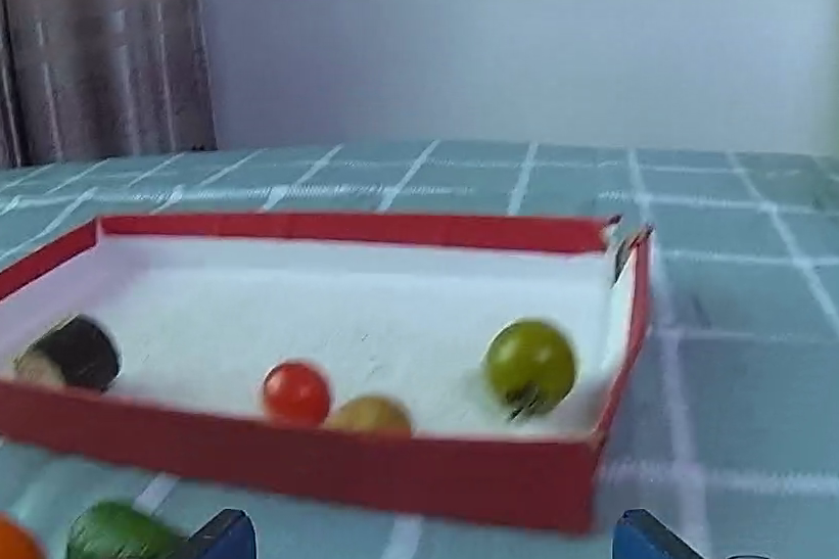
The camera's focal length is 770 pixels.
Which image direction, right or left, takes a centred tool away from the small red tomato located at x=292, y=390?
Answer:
Right.
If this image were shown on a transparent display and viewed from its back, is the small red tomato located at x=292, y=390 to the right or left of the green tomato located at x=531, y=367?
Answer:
Right.
